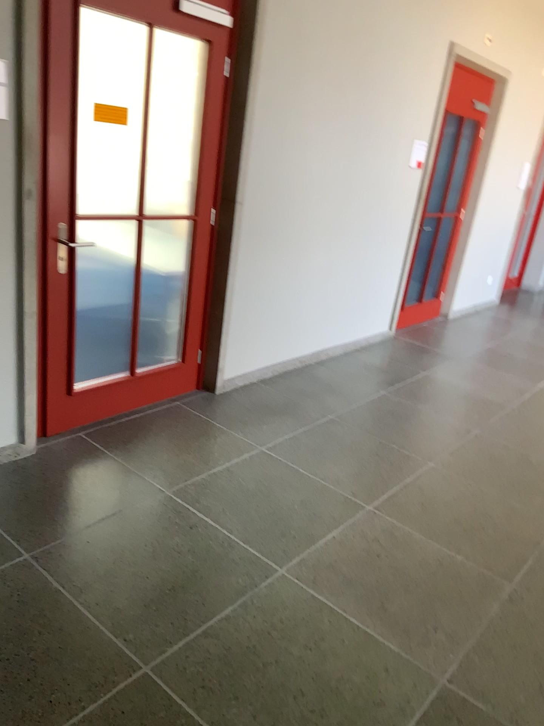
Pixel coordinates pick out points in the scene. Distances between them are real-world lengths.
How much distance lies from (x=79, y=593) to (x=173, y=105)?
233cm

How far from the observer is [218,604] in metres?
2.15

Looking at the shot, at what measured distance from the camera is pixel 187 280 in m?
3.53

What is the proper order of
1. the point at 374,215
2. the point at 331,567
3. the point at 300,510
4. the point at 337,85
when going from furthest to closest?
the point at 374,215
the point at 337,85
the point at 300,510
the point at 331,567

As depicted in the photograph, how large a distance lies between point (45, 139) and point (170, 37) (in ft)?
2.80

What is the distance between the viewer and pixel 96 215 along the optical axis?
2836 millimetres

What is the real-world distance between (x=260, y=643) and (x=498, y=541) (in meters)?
1.31

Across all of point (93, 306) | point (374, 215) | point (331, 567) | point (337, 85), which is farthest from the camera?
point (374, 215)

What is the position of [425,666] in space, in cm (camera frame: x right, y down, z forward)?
(51, 104, 201)

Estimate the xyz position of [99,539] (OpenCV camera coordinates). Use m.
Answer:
(-0.68, 0.72, 2.37)

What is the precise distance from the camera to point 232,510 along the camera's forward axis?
2.69 meters

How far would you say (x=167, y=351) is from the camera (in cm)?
354

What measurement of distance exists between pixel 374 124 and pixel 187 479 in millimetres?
2915

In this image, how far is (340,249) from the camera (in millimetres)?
4531

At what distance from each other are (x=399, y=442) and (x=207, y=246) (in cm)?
162

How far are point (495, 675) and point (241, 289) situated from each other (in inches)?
99.1

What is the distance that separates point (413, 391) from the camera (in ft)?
14.2

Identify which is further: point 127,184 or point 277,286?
point 277,286

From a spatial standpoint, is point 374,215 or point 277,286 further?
point 374,215

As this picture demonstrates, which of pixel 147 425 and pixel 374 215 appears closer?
pixel 147 425

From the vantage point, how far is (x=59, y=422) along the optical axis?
121 inches

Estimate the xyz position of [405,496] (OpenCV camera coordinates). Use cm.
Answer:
(67, 71, 301)

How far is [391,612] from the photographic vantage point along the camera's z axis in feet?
7.30
